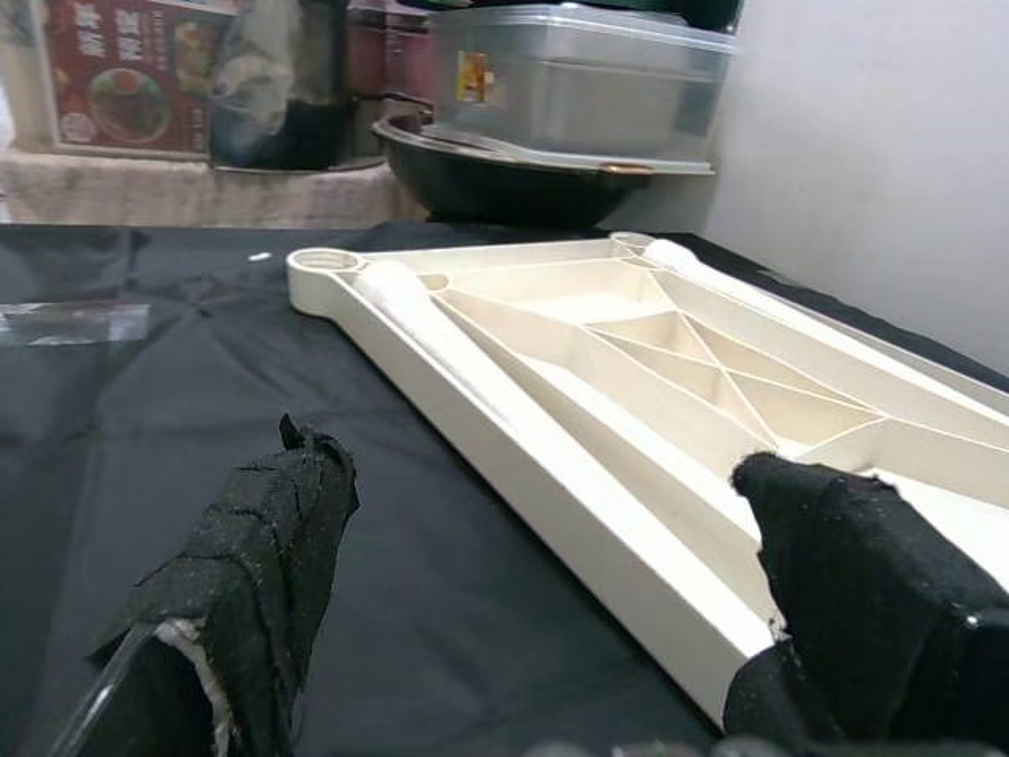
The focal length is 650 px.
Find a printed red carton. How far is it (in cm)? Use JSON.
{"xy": [119, 79], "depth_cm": 73.7}
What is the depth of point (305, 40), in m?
0.819
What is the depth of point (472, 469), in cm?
30.5
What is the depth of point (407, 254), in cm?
45.3
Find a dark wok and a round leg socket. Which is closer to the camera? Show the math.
Dark wok: at (505, 174), depth ≈ 65.4 cm
Round leg socket: at (322, 261), depth ≈ 43.7 cm
Compare the depths: 43.7 < 65.4
Closer to the camera: round leg socket
